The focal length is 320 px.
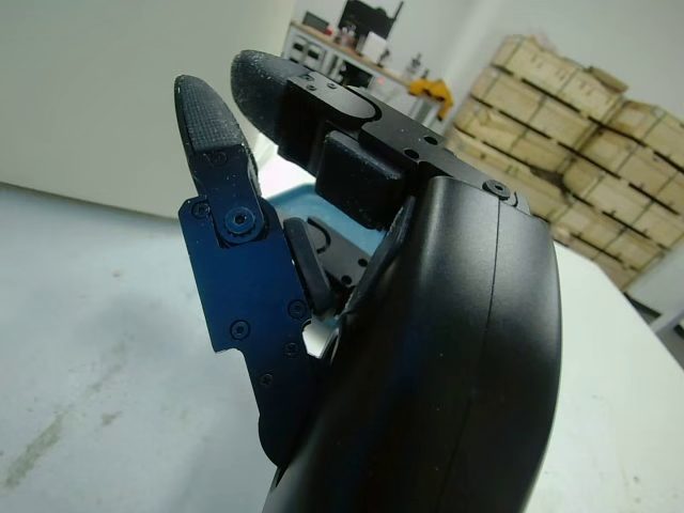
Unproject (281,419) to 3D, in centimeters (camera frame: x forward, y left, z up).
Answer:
(6.9, 1.0, -3.6)

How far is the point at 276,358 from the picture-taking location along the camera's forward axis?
2.78 inches

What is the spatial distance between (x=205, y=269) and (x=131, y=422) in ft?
0.415

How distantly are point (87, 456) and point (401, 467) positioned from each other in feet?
0.505

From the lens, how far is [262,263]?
0.073m

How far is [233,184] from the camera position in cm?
7.5

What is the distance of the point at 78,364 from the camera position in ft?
0.512

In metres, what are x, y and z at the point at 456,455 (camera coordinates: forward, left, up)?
(0.047, -0.019, -0.030)

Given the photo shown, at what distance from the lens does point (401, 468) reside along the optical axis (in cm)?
4.7

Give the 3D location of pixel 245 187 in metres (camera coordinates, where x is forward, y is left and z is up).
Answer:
(0.075, 0.020, 0.015)

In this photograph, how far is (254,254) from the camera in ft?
0.239

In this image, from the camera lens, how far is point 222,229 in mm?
72

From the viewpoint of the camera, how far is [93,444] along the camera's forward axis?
0.138 m

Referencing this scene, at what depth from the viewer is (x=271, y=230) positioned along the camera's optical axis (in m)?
0.074

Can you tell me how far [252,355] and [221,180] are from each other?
0.040 m

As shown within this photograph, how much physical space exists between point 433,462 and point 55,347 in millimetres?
188

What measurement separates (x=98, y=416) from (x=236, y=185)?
14.3 centimetres

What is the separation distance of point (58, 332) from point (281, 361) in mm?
158
